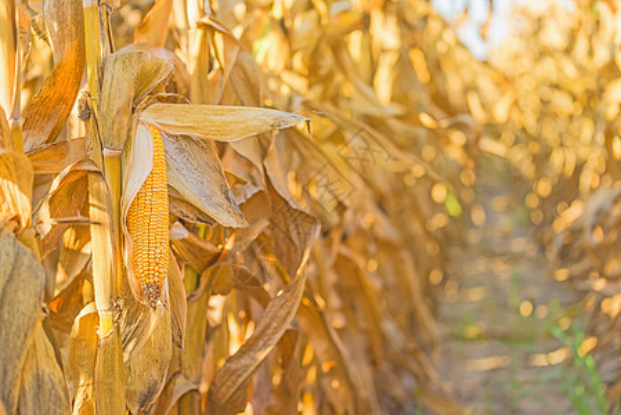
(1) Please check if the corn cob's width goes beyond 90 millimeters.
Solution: No.
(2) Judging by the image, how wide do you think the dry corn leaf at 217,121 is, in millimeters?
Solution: 38 millimeters.
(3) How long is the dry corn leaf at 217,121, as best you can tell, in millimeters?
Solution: 181 millimeters.
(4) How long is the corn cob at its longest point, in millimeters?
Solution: 182 millimeters.
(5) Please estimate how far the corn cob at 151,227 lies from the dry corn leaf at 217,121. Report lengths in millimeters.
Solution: 147 millimeters.
